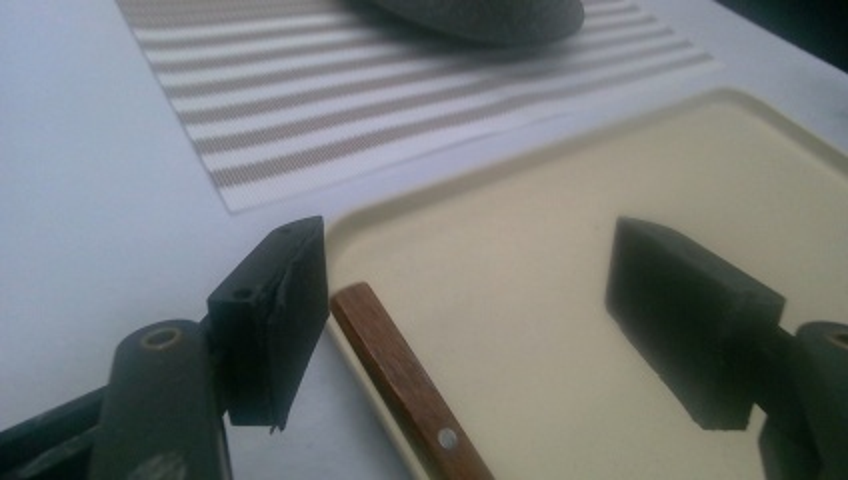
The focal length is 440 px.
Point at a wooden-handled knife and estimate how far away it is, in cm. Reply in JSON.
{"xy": [405, 385], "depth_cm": 13.8}
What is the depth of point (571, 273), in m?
0.200
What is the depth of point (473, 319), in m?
0.174
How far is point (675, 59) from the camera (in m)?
0.393
